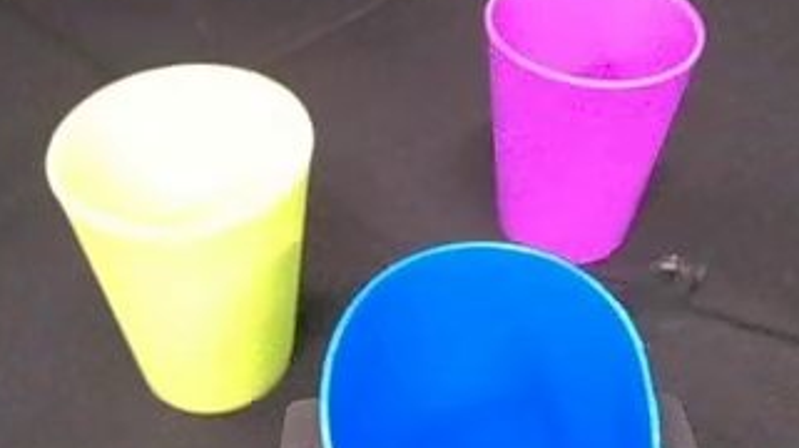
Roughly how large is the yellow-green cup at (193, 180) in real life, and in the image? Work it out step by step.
Real size ~ 9.1 cm
Opposite edges: (140, 72), (285, 367)
Apparent size = sqrt((285 - 140)**2 + (367 - 72)**2) = 329 px
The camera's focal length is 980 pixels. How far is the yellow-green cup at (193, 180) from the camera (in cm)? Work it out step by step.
Depth = focal length * real size / apparent size = 980 * 9.1 / 329 = 27.1 cm
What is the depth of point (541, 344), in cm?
18.3
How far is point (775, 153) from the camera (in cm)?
37.1
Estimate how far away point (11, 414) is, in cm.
27.4
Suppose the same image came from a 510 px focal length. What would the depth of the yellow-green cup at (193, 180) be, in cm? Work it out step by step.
Depth = focal length * real size / apparent size = 510 * 9.1 / 329 = 14.1 cm
